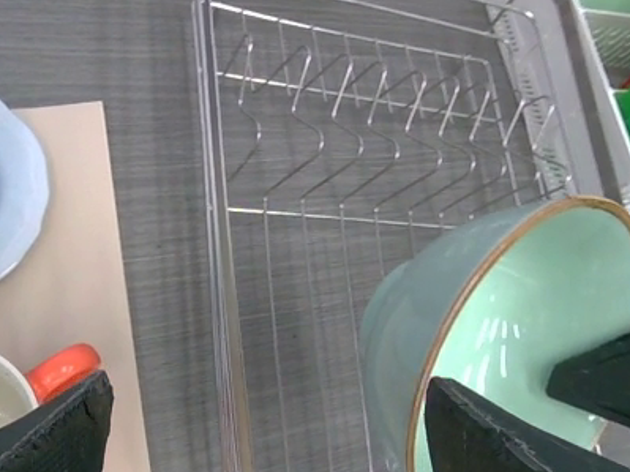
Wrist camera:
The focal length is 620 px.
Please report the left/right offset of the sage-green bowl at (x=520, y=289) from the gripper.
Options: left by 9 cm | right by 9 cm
right by 9 cm

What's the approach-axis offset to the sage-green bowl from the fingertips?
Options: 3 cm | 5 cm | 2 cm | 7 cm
7 cm

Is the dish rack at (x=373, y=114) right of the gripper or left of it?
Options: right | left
right

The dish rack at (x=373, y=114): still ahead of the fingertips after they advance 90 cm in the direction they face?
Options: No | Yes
No

